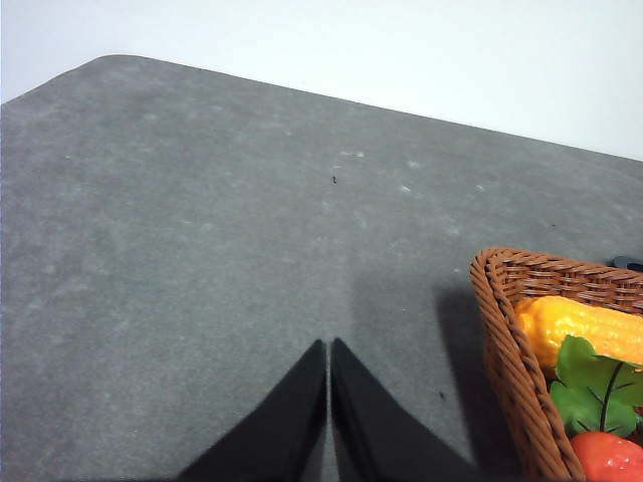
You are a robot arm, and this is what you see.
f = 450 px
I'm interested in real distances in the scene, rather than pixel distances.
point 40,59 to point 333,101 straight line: 45.8 cm
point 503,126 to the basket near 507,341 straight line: 61.3 cm
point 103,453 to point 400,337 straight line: 18.2 cm
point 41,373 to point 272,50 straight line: 58.5 cm
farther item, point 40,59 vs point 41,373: point 40,59
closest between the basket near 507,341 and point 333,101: the basket near 507,341
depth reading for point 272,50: 69.5 cm
